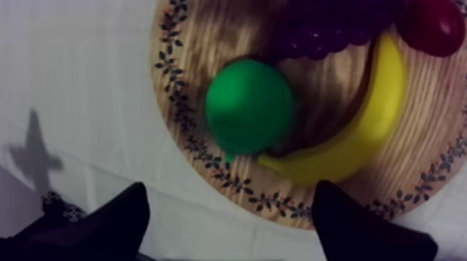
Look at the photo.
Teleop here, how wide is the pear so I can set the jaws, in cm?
Around 6.5 cm, I'd say.

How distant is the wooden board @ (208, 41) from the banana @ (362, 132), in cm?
About 14.8 cm apart.

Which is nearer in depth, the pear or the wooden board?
Closer: the pear

